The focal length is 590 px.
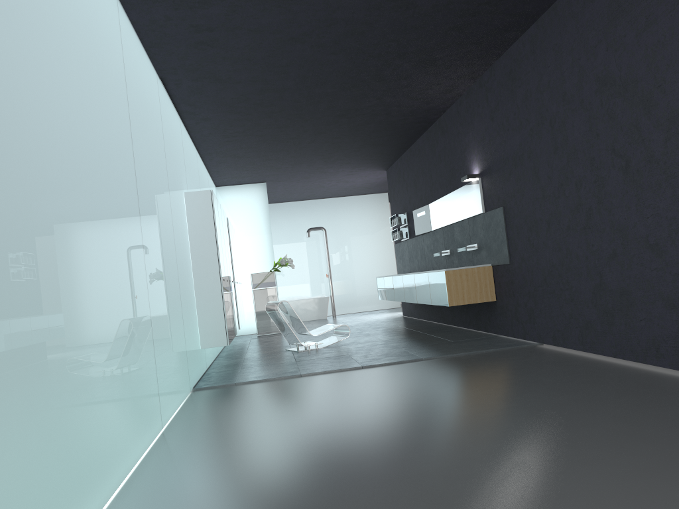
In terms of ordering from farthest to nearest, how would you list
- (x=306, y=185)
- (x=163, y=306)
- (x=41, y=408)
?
(x=306, y=185)
(x=163, y=306)
(x=41, y=408)

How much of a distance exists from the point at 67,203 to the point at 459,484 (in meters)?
2.56

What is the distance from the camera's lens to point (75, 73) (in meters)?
3.61

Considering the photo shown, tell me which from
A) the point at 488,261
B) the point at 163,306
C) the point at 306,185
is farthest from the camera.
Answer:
the point at 306,185

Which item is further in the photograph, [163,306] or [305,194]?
[305,194]

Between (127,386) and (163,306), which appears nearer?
(127,386)

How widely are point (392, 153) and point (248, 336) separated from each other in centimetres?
550

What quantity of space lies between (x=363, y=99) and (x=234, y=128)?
2.27 metres

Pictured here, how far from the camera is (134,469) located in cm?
396

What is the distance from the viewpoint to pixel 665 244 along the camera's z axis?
4.97m

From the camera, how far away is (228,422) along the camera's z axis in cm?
508

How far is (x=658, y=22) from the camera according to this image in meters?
4.77

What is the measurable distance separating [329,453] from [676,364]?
10.4 ft

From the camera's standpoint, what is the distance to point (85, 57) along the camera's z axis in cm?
390

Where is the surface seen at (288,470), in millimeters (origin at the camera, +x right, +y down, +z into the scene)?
(-311, 1232, 3557)

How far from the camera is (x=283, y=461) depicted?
148 inches

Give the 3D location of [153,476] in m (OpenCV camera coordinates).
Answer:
(-1.19, 1.34, 3.76)

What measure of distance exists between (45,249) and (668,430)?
3597 millimetres

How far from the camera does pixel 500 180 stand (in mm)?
8174

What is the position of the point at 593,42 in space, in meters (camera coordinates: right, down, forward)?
(2.45, -2.18, 5.68)

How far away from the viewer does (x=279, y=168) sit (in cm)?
1334

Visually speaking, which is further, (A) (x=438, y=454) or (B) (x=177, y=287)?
(B) (x=177, y=287)

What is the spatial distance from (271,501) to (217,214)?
6.29 m
